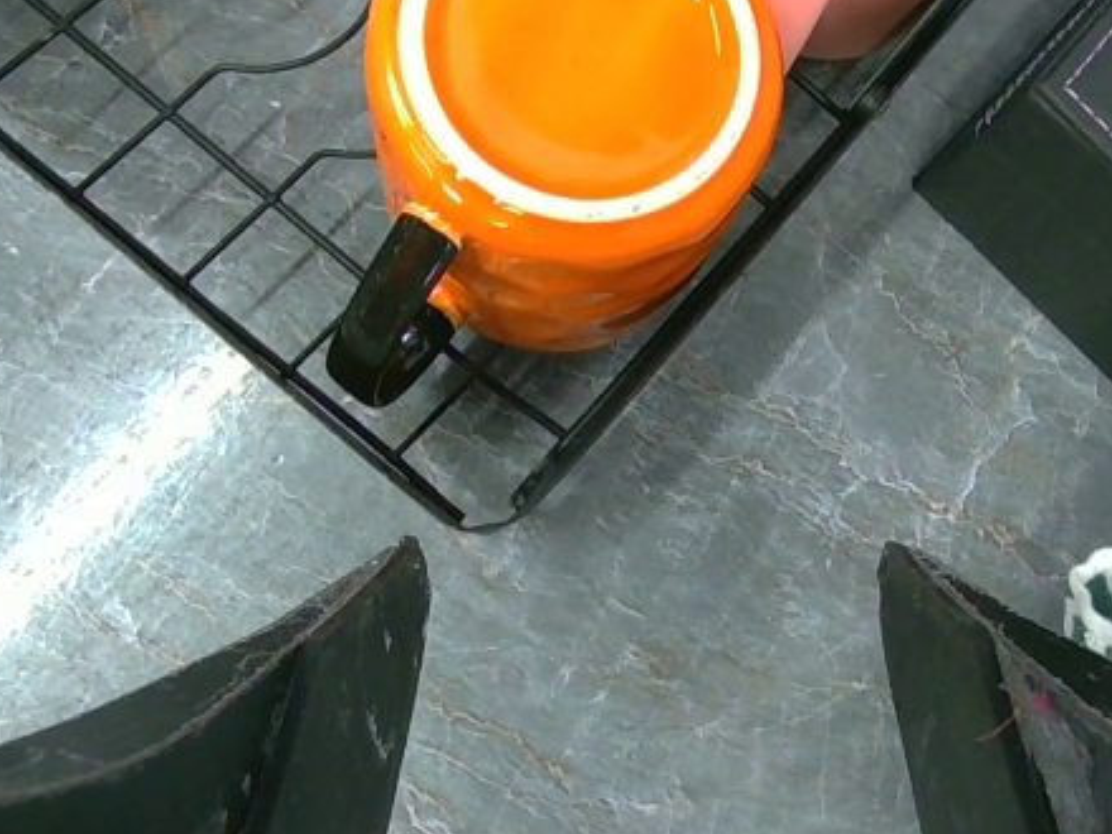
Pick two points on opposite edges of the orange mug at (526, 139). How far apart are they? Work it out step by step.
Physical size ≈ 7.4 cm
Edges: (374, 121), (758, 167)
Size in pixels = sqrt((758 - 374)^2 + (167 - 121)^2) = 387 px
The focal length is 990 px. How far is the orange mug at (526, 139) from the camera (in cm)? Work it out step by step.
Distance from the camera = focal length * physical size / size in pixels = 990 * 7.4 / 387 = 18.9 cm
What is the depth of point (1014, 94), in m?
0.256
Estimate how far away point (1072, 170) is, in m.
0.256
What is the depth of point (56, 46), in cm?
28.1
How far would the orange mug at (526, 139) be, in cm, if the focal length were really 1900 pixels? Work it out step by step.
Distance from the camera = focal length * physical size / size in pixels = 1900 * 7.4 / 387 = 36.3 cm
